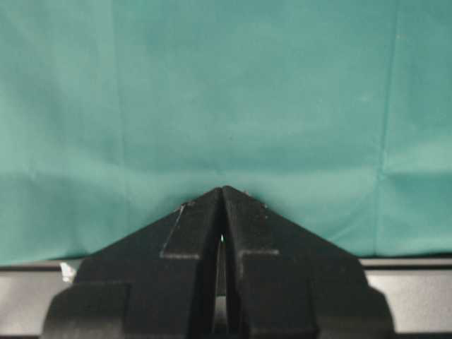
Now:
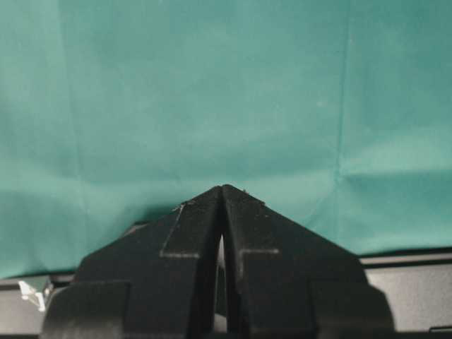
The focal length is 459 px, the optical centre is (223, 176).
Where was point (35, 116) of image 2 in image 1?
[84, 105]
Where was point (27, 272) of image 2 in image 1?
[69, 255]
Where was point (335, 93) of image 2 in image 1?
[380, 89]
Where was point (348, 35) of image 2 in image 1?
[396, 30]
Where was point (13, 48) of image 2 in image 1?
[66, 38]
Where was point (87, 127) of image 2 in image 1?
[133, 116]
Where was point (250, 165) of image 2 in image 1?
[291, 159]
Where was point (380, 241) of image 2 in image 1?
[421, 243]
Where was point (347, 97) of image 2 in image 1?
[392, 93]
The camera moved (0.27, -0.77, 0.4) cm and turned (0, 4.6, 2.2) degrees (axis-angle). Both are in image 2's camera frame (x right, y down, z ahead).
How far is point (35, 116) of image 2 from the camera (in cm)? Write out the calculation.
In image 1: (84, 105)
Lens distortion: small
With the camera's turn undone = (84, 105) rotated by (0, -4.6, -2.2) degrees = (40, 109)
Parallax in y = 109 - 116 = -7 px, too small to triangulate
Depth by eye ~ 43.7 cm
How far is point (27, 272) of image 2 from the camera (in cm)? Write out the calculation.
In image 1: (69, 255)
Lens distortion: small
With the camera's turn undone = (69, 255) rotated by (0, -4.6, -2.2) degrees = (30, 264)
Parallax in y = 264 - 272 = -8 px, too small to triangulate
Depth by eye ~ 50.2 cm
